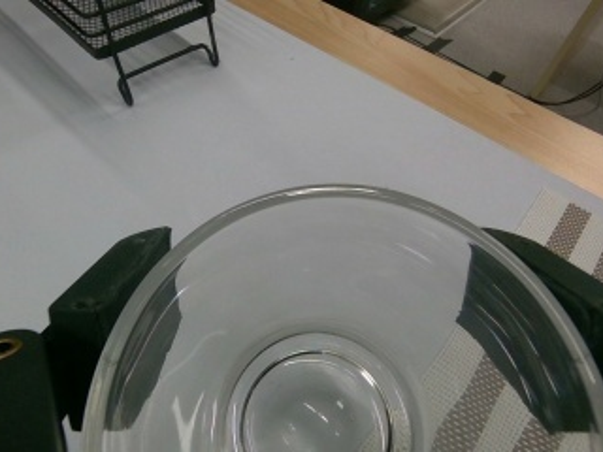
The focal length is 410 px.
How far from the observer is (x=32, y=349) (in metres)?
0.060

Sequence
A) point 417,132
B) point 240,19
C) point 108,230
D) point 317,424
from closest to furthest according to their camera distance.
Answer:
point 317,424
point 108,230
point 417,132
point 240,19

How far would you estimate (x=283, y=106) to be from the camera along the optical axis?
0.244 m

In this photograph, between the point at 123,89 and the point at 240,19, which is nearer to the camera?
the point at 123,89

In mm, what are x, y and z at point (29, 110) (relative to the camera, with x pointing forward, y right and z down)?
(227, -155, -66)

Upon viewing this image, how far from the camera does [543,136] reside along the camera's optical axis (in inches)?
10.88

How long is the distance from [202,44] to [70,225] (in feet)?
0.459

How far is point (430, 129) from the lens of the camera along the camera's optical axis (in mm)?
242

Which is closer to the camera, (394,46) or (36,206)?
(36,206)

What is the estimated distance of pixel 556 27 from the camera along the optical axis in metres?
1.564

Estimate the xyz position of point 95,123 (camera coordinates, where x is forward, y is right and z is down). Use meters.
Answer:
(0.224, -0.115, -0.057)

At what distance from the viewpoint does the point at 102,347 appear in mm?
67

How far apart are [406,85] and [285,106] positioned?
0.105 m

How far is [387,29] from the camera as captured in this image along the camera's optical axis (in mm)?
1475

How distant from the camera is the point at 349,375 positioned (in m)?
0.118

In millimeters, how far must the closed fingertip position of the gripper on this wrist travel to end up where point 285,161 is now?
114

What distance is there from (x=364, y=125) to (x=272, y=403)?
0.565 feet

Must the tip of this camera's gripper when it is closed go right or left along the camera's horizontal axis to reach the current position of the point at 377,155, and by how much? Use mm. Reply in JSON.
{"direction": "right", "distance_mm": 37}

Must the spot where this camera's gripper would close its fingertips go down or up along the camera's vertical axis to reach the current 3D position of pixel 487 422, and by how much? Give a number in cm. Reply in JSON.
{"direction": "down", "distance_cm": 5.6}

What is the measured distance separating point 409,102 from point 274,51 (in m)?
0.097

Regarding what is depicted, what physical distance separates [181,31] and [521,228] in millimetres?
244

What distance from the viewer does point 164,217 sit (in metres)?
0.192

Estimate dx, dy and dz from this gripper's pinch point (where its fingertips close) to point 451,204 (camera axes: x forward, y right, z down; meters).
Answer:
(0.098, 0.071, -0.017)

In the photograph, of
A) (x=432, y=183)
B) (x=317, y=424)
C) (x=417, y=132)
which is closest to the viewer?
(x=317, y=424)

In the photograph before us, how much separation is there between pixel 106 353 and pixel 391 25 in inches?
64.95

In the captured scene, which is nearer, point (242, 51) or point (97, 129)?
point (97, 129)

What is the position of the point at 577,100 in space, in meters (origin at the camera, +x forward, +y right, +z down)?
(1.306, 0.865, -0.394)
